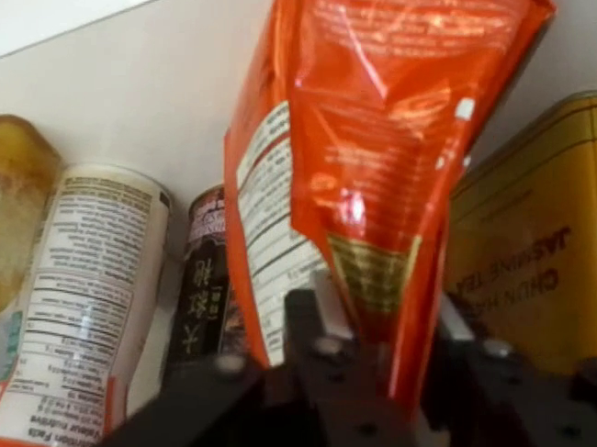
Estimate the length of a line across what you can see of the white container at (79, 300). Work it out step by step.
Actual size ≈ 4.9 cm
Edges: (23, 317), (138, 357)
Size in the image = sqrt((138 - 23)^2 + (357 - 317)^2) = 122 px
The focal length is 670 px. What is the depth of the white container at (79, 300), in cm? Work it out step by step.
Distance from the camera = focal length * actual size / size in the image = 670 * 4.9 / 122 = 26.9 cm
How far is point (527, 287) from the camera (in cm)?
21.1
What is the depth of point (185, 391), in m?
0.113
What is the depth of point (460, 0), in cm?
15.4
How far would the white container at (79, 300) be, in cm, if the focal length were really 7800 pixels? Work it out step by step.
Distance from the camera = focal length * actual size / size in the image = 7800 * 4.9 / 122 = 313.3 cm
